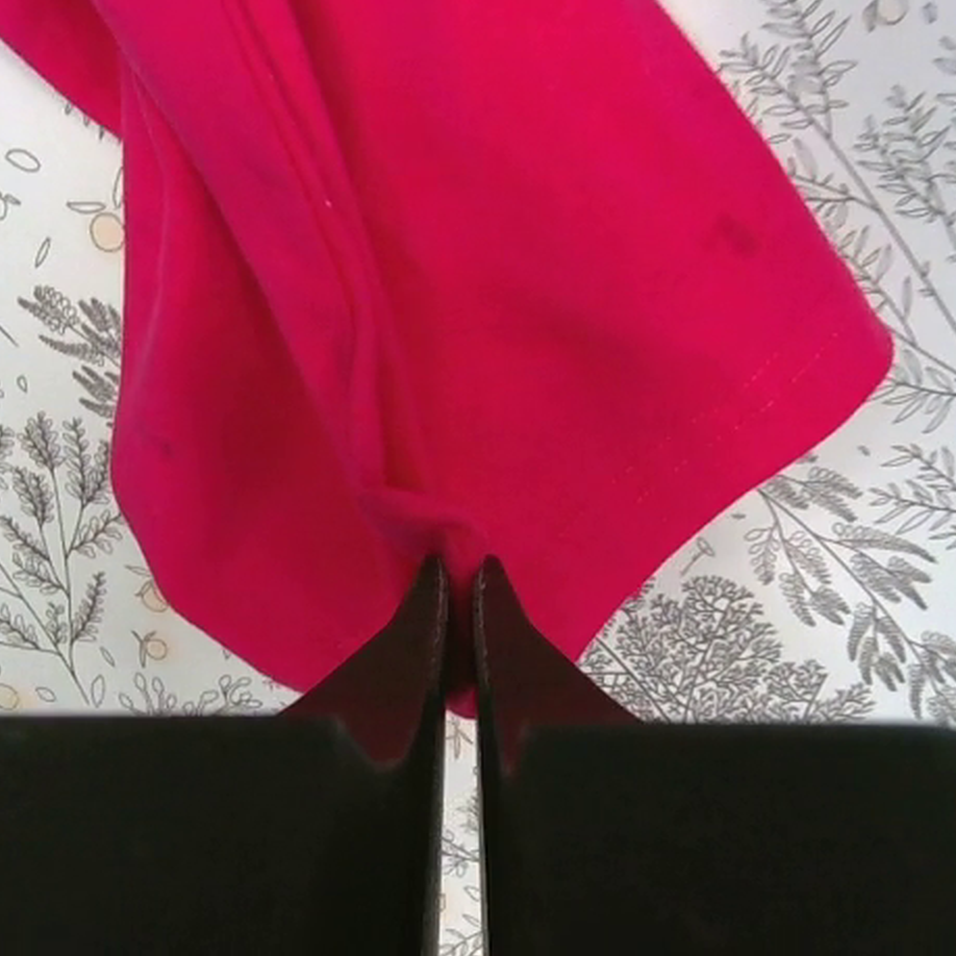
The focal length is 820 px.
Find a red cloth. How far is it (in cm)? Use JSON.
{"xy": [482, 286], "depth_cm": 19.4}
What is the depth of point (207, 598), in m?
0.207
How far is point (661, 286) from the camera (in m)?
0.190
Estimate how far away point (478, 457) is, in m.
0.203
